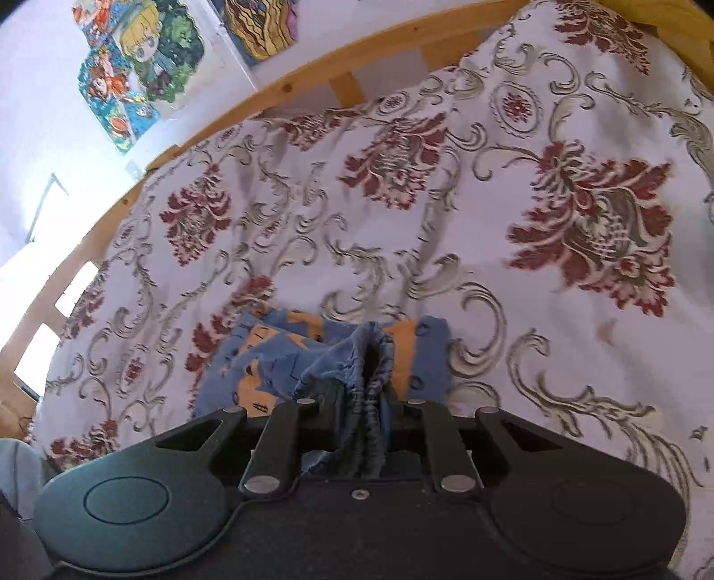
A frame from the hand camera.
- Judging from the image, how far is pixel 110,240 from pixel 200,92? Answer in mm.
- Approximately 429 mm.
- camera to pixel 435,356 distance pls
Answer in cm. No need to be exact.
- It's 21 cm away.
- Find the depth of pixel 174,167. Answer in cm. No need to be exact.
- It's about 57 cm away.
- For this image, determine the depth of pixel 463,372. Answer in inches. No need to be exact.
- I'd estimate 8 in.
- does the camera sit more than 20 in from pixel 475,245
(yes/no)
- no
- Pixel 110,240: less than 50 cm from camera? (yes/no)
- no
